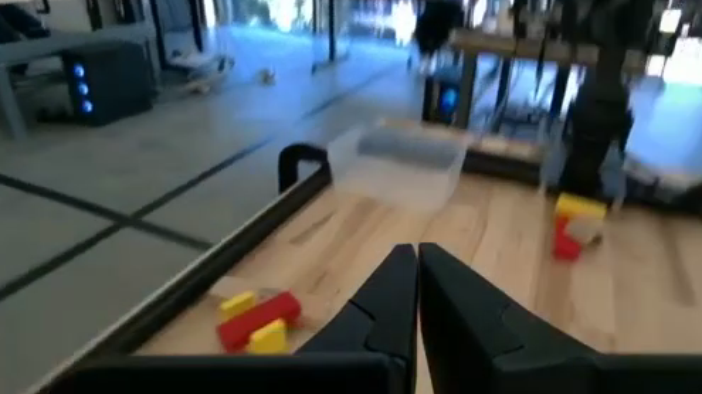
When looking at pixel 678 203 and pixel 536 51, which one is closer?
pixel 678 203

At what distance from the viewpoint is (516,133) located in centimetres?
280.4

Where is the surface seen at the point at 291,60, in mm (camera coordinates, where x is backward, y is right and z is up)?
(-5110, -657, 1525)

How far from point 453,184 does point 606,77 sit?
25.7 cm

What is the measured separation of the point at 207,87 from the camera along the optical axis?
4.189 metres

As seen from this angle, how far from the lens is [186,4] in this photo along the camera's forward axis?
4506 millimetres

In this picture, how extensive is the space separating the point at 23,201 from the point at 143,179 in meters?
0.563

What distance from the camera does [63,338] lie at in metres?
1.568

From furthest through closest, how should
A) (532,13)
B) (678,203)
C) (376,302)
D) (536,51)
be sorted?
(536,51) → (678,203) → (532,13) → (376,302)

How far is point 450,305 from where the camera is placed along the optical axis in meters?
0.075

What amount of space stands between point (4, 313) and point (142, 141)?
164.6 cm

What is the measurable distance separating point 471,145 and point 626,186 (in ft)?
0.886

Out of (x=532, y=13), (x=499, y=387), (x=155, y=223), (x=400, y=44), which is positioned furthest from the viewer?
(x=400, y=44)

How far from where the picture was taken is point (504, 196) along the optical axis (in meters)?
0.696

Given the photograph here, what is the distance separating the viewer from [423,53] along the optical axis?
4372mm

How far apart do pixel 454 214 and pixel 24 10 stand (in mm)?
3671

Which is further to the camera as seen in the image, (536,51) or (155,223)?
(155,223)

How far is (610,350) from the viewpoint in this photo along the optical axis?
1.398 feet

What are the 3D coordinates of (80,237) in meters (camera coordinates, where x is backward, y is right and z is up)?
(-2.103, -1.206, -0.179)

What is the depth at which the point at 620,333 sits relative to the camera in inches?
17.52

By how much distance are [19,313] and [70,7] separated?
2691mm

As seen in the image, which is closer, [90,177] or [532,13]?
[532,13]

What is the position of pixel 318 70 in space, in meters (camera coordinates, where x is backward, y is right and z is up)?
(-4.828, -0.338, 1.338)
